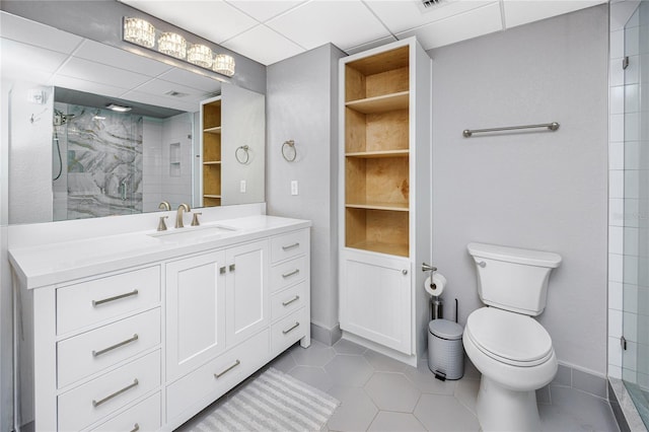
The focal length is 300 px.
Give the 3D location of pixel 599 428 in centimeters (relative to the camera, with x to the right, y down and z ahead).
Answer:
(138, 106, 152)

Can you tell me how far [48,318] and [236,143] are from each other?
1.61m

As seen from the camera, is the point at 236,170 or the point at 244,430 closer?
the point at 244,430

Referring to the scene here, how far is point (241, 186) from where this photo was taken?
94.9 inches

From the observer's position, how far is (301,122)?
235 centimetres

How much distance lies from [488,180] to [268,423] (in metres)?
1.98

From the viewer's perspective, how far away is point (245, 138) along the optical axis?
242 centimetres

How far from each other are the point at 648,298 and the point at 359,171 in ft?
5.93

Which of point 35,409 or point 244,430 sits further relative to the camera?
point 244,430

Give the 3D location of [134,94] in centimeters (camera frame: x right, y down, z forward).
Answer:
(-111, -71, 177)

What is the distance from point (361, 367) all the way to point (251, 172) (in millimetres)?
1664

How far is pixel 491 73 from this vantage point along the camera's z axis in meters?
2.02

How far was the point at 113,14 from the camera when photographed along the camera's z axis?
1.65 m

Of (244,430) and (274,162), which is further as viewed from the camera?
(274,162)

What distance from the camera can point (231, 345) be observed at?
5.56ft

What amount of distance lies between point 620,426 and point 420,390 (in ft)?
3.12

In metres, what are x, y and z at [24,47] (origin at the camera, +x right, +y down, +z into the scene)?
(-1.36, -0.77, 1.38)

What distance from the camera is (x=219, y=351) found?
5.34 ft

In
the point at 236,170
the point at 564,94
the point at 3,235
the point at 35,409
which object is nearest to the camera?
the point at 35,409

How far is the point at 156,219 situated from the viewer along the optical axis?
1.89 metres

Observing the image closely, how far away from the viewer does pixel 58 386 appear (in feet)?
3.53

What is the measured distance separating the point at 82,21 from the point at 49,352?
156 cm

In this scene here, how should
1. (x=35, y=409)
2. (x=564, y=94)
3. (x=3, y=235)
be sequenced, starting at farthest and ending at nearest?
(x=564, y=94) > (x=3, y=235) > (x=35, y=409)
